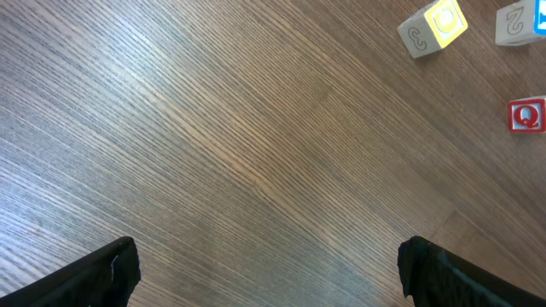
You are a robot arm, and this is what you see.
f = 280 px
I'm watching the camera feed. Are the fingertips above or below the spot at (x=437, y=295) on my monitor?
above
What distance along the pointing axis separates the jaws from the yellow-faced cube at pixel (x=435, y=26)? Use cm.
15.0
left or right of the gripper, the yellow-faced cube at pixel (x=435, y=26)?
right
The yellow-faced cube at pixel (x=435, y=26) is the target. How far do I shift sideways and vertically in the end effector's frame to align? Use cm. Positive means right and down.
(11.8, -6.8)
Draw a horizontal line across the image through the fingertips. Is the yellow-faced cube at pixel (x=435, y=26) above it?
yes
